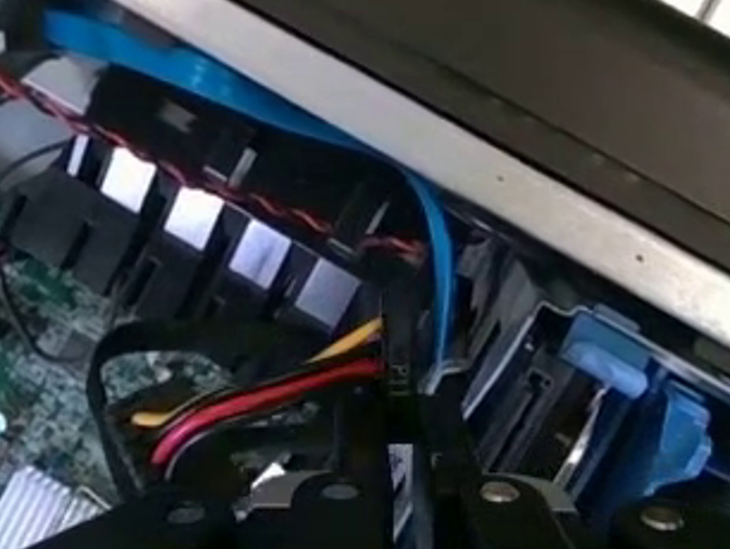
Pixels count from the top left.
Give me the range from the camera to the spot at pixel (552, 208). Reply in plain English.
As far as I can tell, the spot at pixel (552, 208) is 170 mm from the camera.

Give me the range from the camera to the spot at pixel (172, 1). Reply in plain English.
As far as I can tell, the spot at pixel (172, 1) is 170 mm from the camera.

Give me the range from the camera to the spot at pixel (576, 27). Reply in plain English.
As far as I can tell, the spot at pixel (576, 27) is 164 mm from the camera.

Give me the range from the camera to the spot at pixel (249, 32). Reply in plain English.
As far as I can tell, the spot at pixel (249, 32) is 170 mm from the camera.

